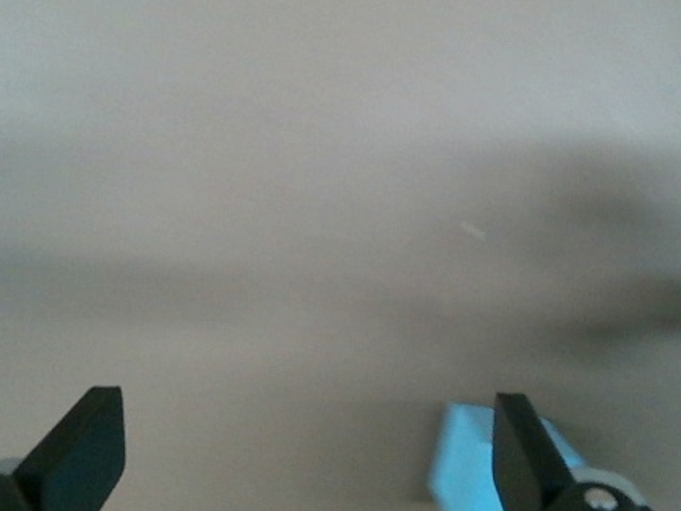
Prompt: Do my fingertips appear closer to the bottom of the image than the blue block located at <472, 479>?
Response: no

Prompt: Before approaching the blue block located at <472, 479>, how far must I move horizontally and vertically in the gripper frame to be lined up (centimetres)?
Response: right by 8 centimetres, down by 12 centimetres

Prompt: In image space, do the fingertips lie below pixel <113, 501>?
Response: no

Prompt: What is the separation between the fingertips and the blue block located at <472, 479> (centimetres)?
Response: approx. 23 centimetres

